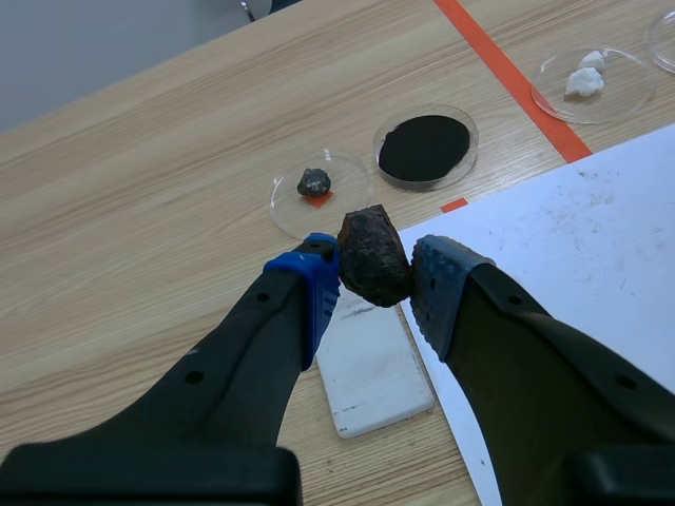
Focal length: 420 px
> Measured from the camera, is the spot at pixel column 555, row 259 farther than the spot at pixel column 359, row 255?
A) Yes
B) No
A)
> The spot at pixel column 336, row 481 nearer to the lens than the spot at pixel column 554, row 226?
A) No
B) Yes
B)
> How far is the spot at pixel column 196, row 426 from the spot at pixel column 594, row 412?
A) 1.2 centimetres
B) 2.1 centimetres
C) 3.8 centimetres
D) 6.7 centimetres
D)
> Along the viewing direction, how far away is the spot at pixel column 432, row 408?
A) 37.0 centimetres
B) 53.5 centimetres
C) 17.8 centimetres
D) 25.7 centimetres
D)
